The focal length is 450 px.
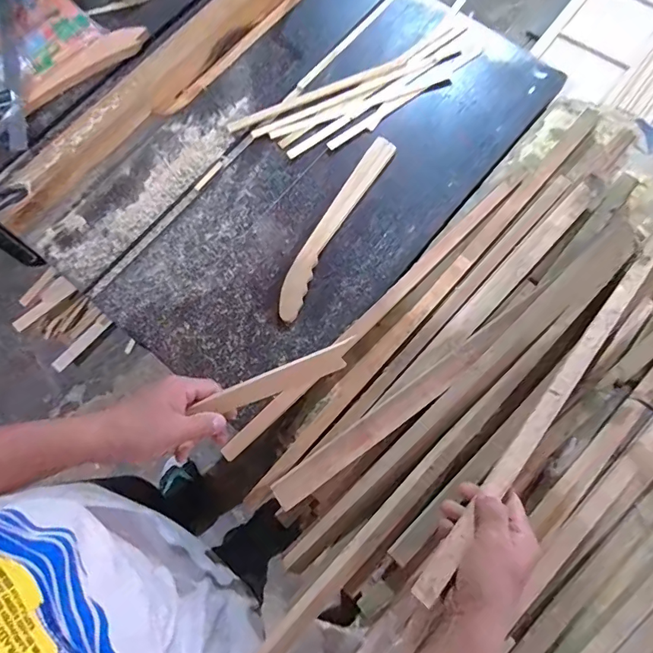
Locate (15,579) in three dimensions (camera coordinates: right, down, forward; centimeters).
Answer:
(-18.8, 15.3, 27.2)

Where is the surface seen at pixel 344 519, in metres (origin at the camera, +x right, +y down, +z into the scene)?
(0.021, 0.228, 0.530)

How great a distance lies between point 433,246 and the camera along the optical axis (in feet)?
2.08

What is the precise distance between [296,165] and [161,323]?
1.024 ft

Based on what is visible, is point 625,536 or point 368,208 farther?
point 368,208

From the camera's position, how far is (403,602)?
1.656 ft

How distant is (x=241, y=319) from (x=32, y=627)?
0.41m

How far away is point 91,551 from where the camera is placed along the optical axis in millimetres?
349

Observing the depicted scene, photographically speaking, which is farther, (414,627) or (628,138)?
(628,138)

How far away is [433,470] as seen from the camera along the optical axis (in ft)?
1.68

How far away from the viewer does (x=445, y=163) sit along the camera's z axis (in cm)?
68.5

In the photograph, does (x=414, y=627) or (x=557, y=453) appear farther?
(x=557, y=453)

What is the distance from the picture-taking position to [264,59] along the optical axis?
74.8 centimetres

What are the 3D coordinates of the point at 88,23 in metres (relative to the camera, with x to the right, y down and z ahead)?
(-0.408, -0.519, 0.770)

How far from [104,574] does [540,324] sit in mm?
513

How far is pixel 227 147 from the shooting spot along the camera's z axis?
708 mm

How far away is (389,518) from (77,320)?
139.4cm

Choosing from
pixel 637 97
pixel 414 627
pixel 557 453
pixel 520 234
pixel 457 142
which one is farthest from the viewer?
pixel 637 97

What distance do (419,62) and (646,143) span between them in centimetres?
37.1

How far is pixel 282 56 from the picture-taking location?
749 millimetres

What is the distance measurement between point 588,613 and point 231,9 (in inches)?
39.00

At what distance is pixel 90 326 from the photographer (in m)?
1.49

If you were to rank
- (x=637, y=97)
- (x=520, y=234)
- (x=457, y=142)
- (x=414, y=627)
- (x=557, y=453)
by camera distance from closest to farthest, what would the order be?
(x=414, y=627)
(x=557, y=453)
(x=520, y=234)
(x=457, y=142)
(x=637, y=97)
